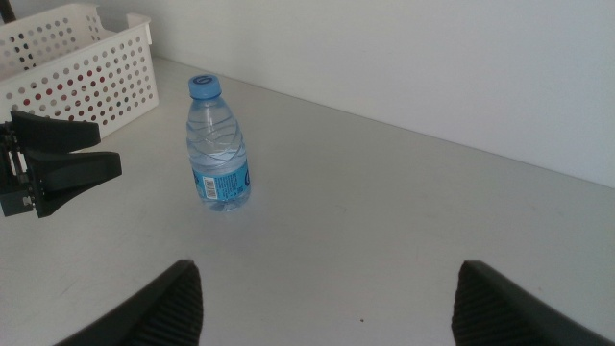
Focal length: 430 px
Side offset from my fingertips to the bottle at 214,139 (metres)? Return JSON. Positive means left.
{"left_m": 0.109}
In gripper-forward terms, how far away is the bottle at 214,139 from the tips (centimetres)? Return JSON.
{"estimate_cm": 36.0}
